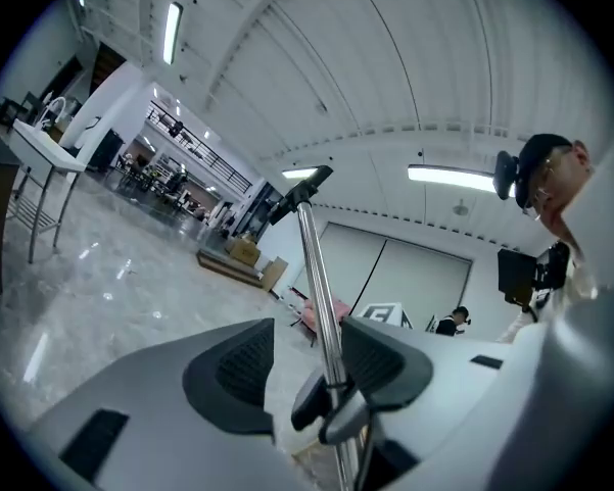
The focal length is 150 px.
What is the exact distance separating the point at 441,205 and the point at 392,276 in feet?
4.80

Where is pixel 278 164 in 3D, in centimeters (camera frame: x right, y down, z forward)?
(-63.8, -180.8, 320.5)

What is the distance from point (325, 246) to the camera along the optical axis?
152.83 inches

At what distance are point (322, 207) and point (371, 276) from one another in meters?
2.36

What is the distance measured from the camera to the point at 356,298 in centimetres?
284.6

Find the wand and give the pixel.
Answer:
(318, 275)

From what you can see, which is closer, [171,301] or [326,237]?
[171,301]

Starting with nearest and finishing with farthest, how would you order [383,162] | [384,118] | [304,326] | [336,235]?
1. [384,118]
2. [383,162]
3. [304,326]
4. [336,235]

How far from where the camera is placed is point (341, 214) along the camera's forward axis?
3.80 metres

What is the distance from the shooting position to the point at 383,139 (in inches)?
56.73

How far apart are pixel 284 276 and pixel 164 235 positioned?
298.8cm

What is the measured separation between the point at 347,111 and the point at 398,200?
162.6 cm

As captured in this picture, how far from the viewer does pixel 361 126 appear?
152.3cm

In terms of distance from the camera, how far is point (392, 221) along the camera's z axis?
293.9cm

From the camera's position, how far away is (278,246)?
4.76 meters

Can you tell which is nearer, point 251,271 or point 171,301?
point 171,301

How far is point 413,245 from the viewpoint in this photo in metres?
2.60

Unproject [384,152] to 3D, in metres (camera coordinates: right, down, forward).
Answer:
(0.990, -1.192, 1.686)
